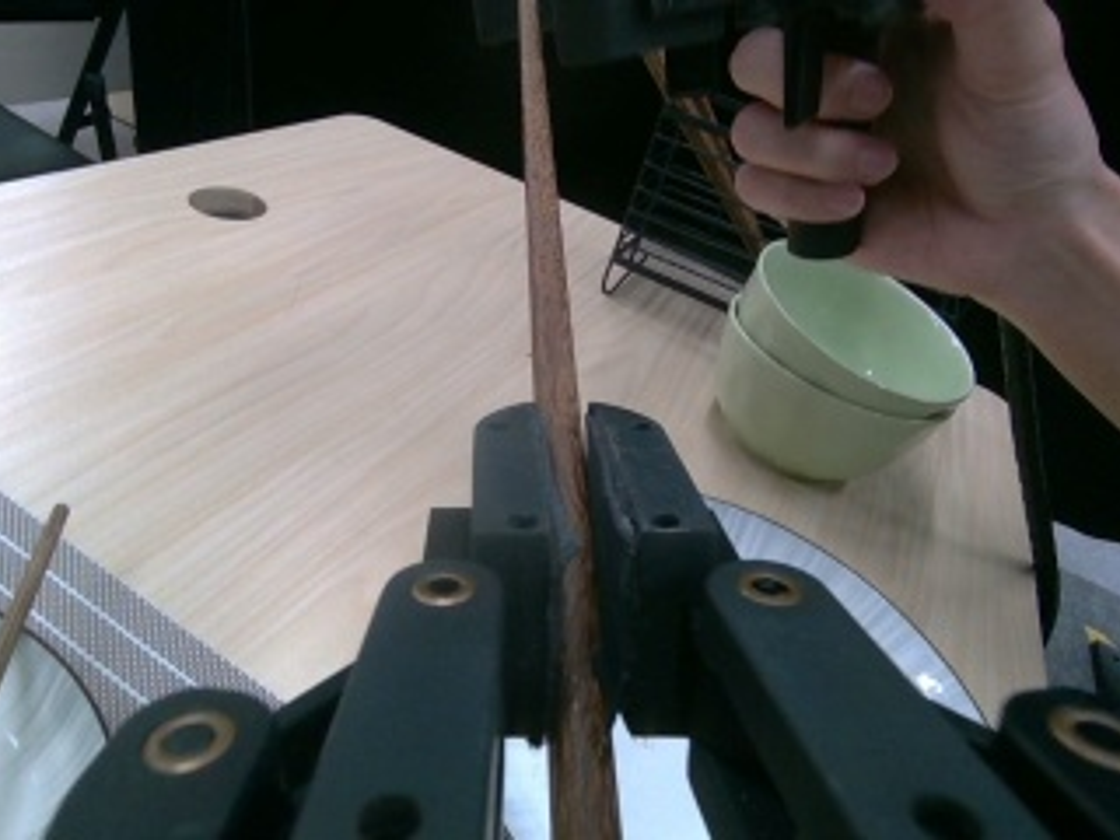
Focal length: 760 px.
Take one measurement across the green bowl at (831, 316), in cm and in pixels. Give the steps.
True span: about 11.9 cm
Edge pixels: (750, 279), (972, 390)
Span in the image = sqrt((972 - 750)^2 + (390 - 279)^2) = 248 px
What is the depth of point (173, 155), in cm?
53.4
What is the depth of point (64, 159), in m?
0.999
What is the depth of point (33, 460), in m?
0.288
